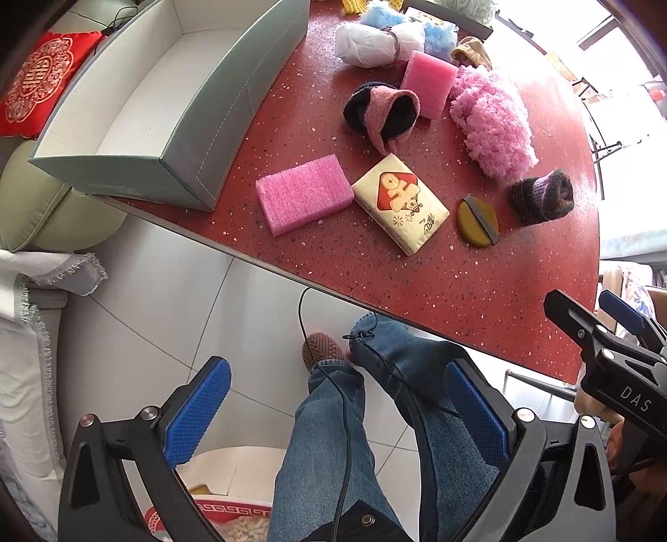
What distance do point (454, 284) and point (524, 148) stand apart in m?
0.17

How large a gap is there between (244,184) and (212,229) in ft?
0.17

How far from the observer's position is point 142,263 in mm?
696

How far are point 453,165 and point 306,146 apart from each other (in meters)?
0.16

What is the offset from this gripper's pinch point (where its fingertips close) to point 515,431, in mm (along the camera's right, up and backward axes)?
(57, -11, 74)

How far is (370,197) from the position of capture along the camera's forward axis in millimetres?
201

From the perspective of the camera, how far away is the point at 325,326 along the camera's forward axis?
783mm

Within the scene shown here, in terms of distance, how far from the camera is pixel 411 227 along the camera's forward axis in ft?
0.66

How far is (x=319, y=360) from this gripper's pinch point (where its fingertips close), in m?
0.65

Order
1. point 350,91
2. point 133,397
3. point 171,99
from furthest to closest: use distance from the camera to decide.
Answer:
point 133,397, point 350,91, point 171,99

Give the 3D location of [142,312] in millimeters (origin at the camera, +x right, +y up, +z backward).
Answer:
(-658, -93, -691)

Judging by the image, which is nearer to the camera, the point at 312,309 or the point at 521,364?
the point at 521,364

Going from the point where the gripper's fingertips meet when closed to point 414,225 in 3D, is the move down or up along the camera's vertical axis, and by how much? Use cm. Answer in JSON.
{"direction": "up", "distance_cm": 8.4}

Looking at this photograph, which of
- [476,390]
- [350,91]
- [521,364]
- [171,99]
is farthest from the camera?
[521,364]

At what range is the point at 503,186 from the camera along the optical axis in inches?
9.80

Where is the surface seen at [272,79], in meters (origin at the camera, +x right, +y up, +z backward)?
(-0.067, 0.218, -0.202)

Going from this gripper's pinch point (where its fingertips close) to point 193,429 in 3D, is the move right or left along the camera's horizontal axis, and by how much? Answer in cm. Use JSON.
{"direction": "left", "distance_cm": 5.1}

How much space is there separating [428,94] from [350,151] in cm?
10.3

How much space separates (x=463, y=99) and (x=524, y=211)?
0.489ft

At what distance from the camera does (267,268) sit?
0.729 feet

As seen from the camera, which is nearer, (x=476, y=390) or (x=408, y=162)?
(x=476, y=390)

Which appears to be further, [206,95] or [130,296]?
[130,296]

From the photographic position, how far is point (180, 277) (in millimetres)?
717

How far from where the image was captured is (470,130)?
22.3 cm

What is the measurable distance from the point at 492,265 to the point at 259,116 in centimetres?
29.1

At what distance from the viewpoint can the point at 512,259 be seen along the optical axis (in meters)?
0.25

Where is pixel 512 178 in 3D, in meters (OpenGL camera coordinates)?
(0.203, 0.123, -0.227)
